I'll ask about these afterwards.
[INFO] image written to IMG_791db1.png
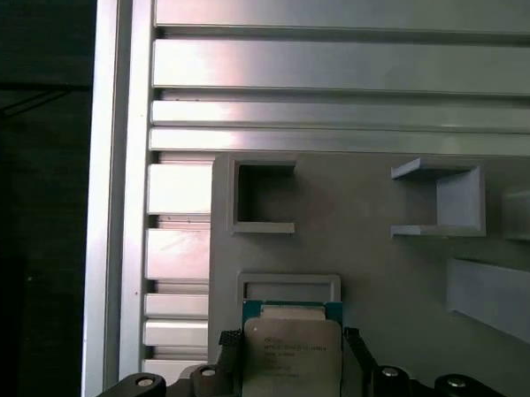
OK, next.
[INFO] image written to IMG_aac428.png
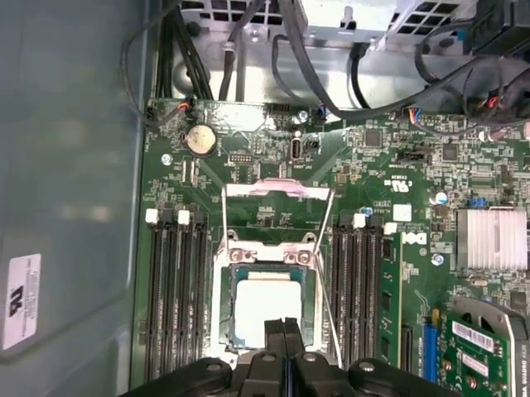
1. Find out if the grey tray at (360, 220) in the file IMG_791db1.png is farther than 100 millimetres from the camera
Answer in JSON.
{"result": true}
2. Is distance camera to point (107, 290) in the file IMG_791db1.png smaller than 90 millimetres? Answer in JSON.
{"result": false}
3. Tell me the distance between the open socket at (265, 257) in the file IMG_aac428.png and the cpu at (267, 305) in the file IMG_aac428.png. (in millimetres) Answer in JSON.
{"result_mm": 31}
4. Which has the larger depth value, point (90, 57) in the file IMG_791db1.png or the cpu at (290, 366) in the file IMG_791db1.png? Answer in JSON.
{"result": "point (90, 57) in the file IMG_791db1.png"}
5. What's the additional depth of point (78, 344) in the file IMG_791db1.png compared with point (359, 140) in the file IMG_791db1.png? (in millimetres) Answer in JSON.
{"result_mm": 811}
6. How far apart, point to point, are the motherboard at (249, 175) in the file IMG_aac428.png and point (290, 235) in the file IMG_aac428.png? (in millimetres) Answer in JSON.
{"result_mm": 50}
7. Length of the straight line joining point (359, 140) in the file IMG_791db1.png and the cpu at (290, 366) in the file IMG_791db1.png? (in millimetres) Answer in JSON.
{"result_mm": 138}
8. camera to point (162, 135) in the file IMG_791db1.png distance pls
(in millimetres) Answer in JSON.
{"result_mm": 221}
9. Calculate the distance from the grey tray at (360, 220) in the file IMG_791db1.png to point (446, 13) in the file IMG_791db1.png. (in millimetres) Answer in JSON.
{"result_mm": 145}
